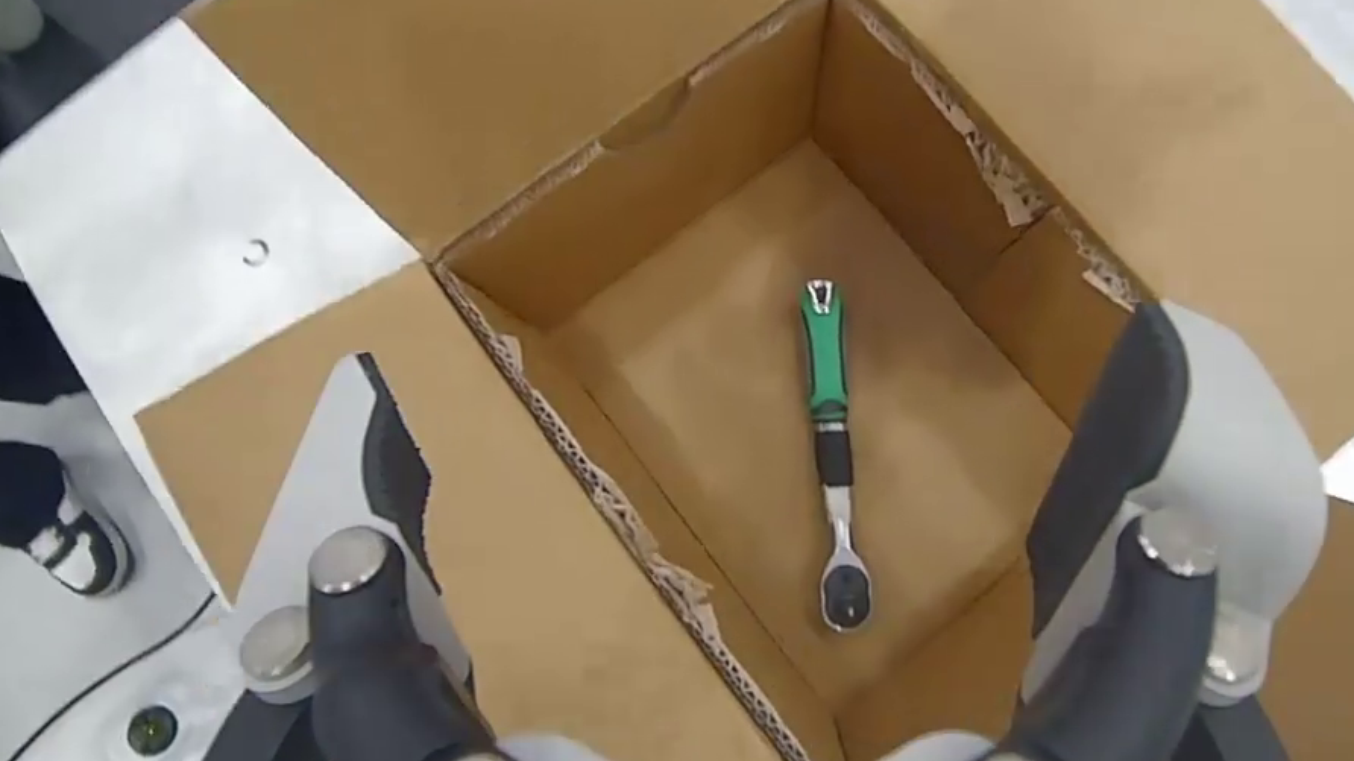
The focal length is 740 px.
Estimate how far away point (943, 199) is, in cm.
38.7
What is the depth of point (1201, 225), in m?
0.298
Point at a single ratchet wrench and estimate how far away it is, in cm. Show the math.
Location: (826, 448)
Edges: (825, 280), (849, 632)
Size in the image = sqrt((849 - 825)**2 + (632 - 280)**2) = 353 px
Real size ~ 19.3 cm
Distance = focal length * real size / size in the image = 740 * 19.3 / 353 = 40.5 cm
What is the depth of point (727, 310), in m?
0.460
